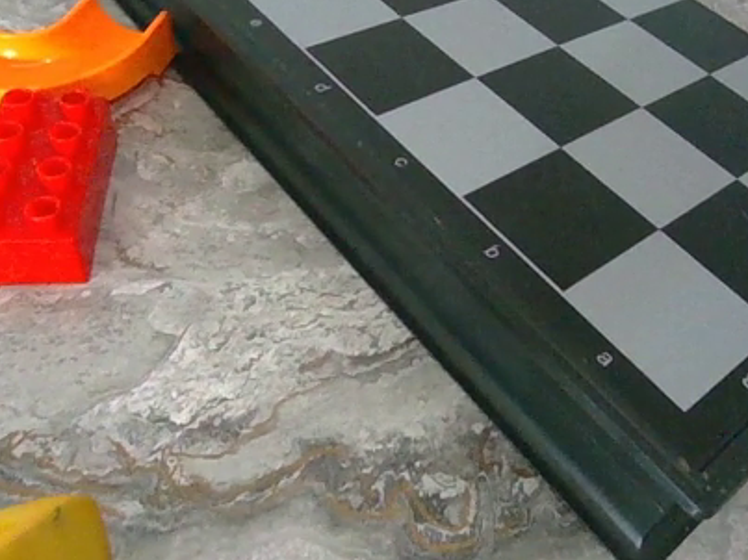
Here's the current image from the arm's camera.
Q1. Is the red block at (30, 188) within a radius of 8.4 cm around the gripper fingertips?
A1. nope

